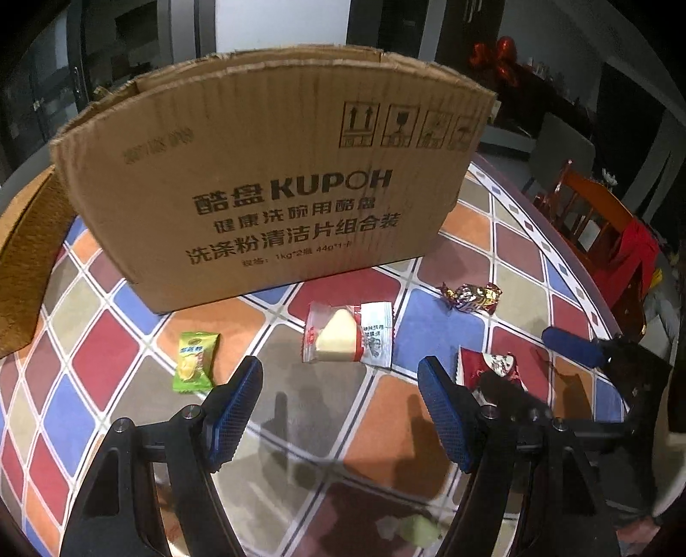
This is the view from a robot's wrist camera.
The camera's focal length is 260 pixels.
Measure the straight-line distance from the point at 390,477 to the point at 167,429. Answer in meters. Round it. 0.12 metres
Camera-to-point at 167,429 range (meters)? Round it. 0.06 metres
What distance is the point at 414,354 from the camera at (meters)? Round it. 0.17 metres
Please report the distance between the lens and the point at 505,436. Answer in meters. Round it. 0.06 metres
I'd like the distance from the camera to the point at 557,360. Answer in meters. Round it. 0.17 metres
